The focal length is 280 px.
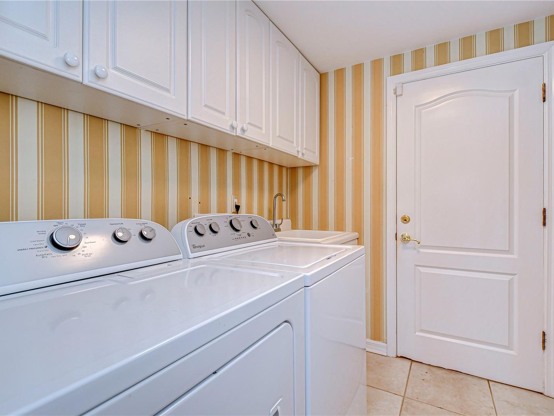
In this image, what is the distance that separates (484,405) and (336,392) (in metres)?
1.21

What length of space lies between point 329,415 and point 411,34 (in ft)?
7.67

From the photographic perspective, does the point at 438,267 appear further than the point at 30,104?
Yes

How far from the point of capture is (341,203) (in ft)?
8.04

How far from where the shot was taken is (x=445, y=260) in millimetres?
2029

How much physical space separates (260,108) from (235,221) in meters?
0.67

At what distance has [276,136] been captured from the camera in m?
1.80

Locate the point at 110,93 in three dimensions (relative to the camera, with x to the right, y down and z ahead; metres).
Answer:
(-0.54, -0.38, 0.95)

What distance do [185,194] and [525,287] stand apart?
2214mm

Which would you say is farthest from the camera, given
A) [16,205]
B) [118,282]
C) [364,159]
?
[364,159]

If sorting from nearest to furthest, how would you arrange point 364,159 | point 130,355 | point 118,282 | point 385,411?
point 130,355, point 118,282, point 385,411, point 364,159

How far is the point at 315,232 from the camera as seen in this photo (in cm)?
243

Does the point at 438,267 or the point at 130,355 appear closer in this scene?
the point at 130,355

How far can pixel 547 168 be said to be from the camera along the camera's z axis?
172 cm

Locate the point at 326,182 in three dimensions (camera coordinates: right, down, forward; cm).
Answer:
(45, -23, 253)

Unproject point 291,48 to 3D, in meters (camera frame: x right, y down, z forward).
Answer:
(0.11, -1.15, 2.03)

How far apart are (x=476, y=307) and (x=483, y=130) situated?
1232mm

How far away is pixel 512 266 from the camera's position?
183cm

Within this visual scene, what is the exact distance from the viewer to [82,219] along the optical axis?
983 mm

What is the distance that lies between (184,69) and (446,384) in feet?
7.91

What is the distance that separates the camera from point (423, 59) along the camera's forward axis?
6.98ft

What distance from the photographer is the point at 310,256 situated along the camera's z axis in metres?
1.23
